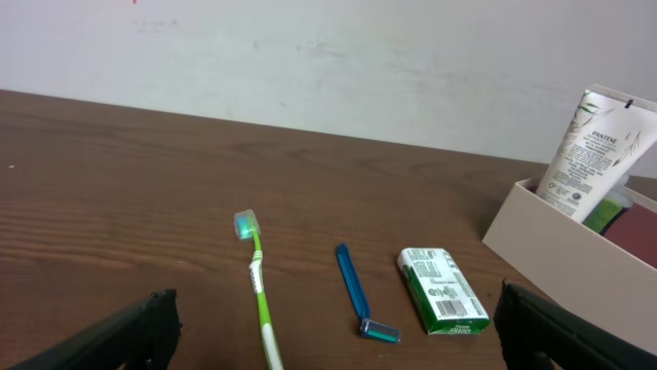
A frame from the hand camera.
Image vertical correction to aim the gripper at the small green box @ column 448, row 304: Down
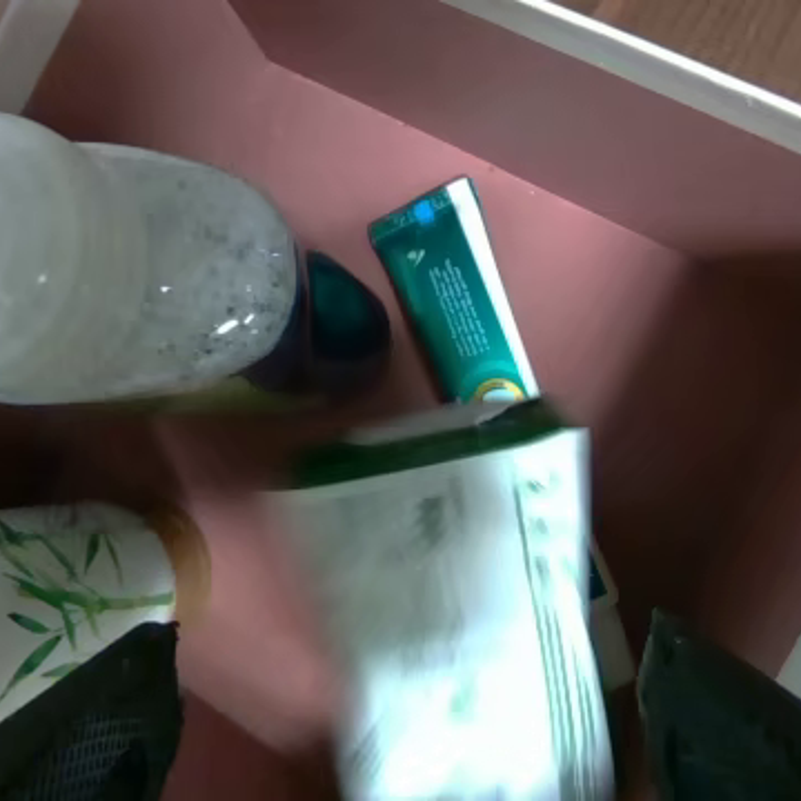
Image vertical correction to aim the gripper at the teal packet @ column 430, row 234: Up
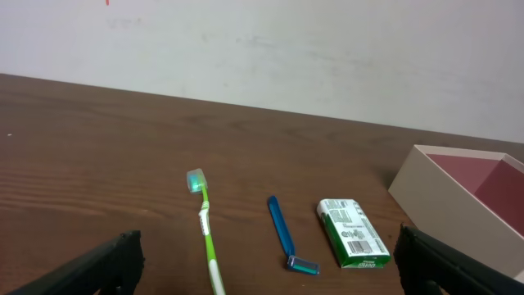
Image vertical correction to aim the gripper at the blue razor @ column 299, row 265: Down
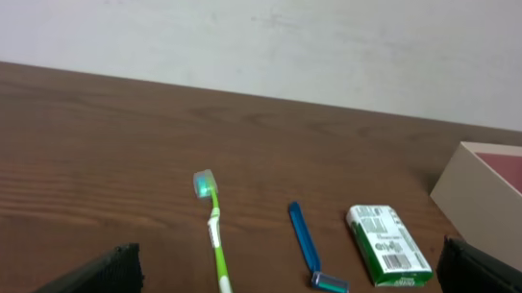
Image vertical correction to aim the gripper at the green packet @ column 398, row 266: Down
